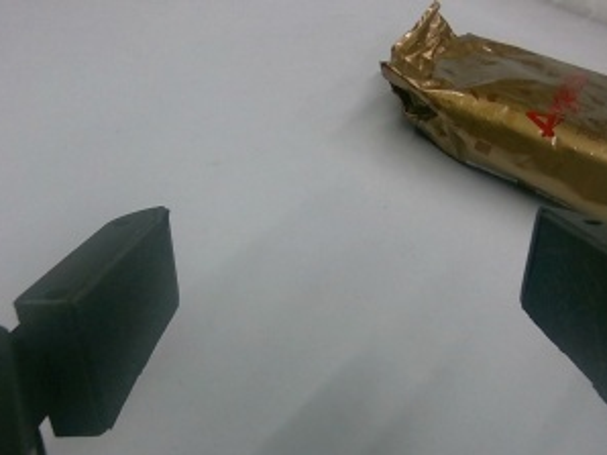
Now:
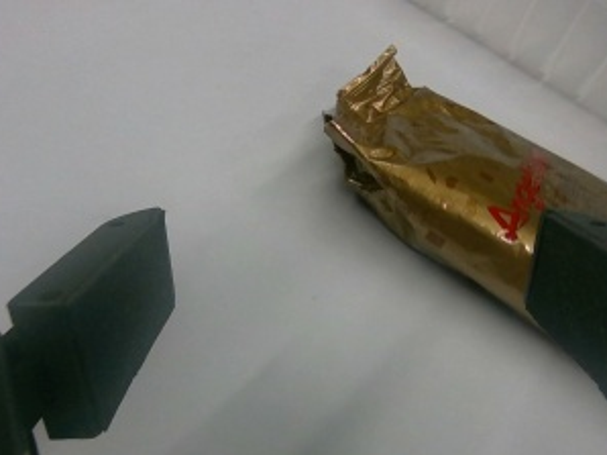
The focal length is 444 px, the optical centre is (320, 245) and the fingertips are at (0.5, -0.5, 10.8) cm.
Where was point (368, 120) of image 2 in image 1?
[420, 67]
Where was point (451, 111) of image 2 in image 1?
[493, 49]
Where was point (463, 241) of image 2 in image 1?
[506, 144]
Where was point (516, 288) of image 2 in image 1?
[560, 180]
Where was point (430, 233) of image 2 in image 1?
[478, 143]
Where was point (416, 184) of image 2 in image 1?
[462, 103]
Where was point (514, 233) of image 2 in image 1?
[550, 131]
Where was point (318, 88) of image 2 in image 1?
[377, 50]
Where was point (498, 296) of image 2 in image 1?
[544, 191]
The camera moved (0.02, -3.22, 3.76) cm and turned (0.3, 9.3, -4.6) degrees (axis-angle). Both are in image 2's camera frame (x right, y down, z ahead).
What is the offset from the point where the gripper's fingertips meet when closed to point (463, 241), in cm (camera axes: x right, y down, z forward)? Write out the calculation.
In image 1: (506, 144)
Lens distortion: small
Corrected for the turn = (506, 144) rotated by (-0.3, -9.3, 4.6) degrees = (433, 163)
Shift in y = 163 - 241 = -78 px
Pixels from centre = 163 - 245 = -82 px
Depth = (focal length * move down - pixels from centre * move ahead) / shift = (444 * (-3.22) - (-82) * 3.76) / (-78) = (-1429.68 - (-308.32)) / (-78) = -1121.36 / (-78) = 14.4 cm
Right of the camera = (x - centre x) * depth / focal length = (463 - 320) * 14.4 / 444 = 4.6 cm
Down from the camera = (y - centre y) * depth / focal length = (241 - 245) * 14.4 / 444 = -0.1 cm
Offset = (right, down, depth) - fingertips = (4.6, -0.1, 14.4) - (0.5, -0.5, 10.8) = (4.1, 0.4, 3.6) cm
Would closing now pinch that exact spot? no
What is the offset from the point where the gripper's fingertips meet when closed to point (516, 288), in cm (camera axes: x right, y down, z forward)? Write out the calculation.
In image 1: (560, 180)
Lens distortion: small
Corrected for the turn = (560, 180) rotated by (-0.3, -9.3, 4.6) degrees = (478, 202)
Shift in y = 202 - 288 = -86 px
Pixels from centre = 202 - 245 = -43 px
Depth = (focal length * move down - pixels from centre * move ahead) / shift = (444 * (-3.22) - (-43) * 3.76) / (-86) = (-1429.68 - (-161.68)) / (-86) = -1268 / (-86) = 14.7 cm
Right of the camera = (x - centre x) * depth / focal length = (516 - 320) * 14.7 / 444 = 6.5 cm
Down from the camera = (y - centre y) * depth / focal length = (288 - 245) * 14.7 / 444 = 1.4 cm
Offset = (right, down, depth) - fingertips = (6.5, 1.4, 14.7) - (0.5, -0.5, 10.8) = (6.0, 1.9, 3.9) cm
Would closing now pinch that exact spot? no
